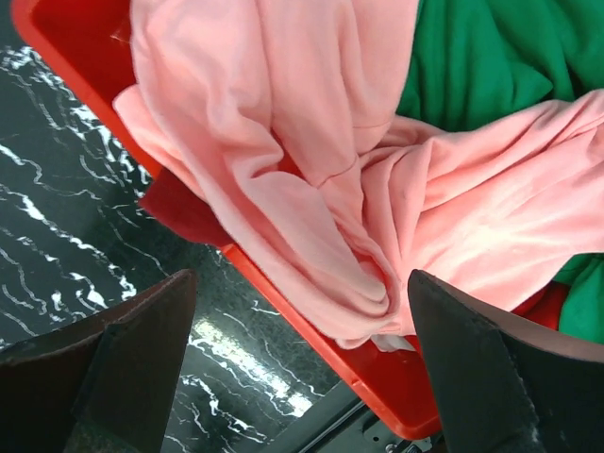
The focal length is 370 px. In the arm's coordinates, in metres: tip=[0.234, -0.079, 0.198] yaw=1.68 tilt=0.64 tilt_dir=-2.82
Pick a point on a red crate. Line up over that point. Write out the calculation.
Red crate: at (80, 37)
Spot straight below the gripper: (313, 252)
Gap right in the image ≈ -0.186 m
Gap up in the image ≈ 0.129 m
Image right, in the arm's axes = (cos(yaw), sin(yaw)) = (cos(1.68), sin(1.68)) = (-0.109, 0.994)
Image up, in the arm's axes = (-sin(yaw), cos(yaw)) = (-0.994, -0.109)
Move = gap right * image right + gap up * image up = -0.186 * (-0.109, 0.994) + 0.129 * (-0.994, -0.109) = (-0.108, -0.199) m
Target = tip + move = (0.234, -0.079) + (-0.108, -0.199) = (0.126, -0.278) m
Distance to move = sqrt((-0.108)^2 + (-0.199)^2) = 0.226 m
Lined up before the move (within 0.02 m)? 0.226 >= 0.02, so no
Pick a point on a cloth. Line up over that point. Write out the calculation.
Cloth: at (248, 84)
Spot straight below the gripper: (313, 252)
Gap right in the image ≈ -0.042 m
Gap up in the image ≈ 0.085 m
Image right, in the arm's axes = (cos(yaw), sin(yaw)) = (cos(1.68), sin(1.68)) = (-0.109, 0.994)
Image up, in the arm's axes = (-sin(yaw), cos(yaw)) = (-0.994, -0.109)
Move = gap right * image right + gap up * image up = -0.042 * (-0.109, 0.994) + 0.085 * (-0.994, -0.109) = (-0.080, -0.051) m
Target = tip + move = (0.234, -0.079) + (-0.080, -0.051) = (0.154, -0.130) m
Distance to move = sqrt((-0.080)^2 + (-0.051)^2) = 0.095 m
Lined up before the move (within 0.02 m)? 0.095 >= 0.02, so no
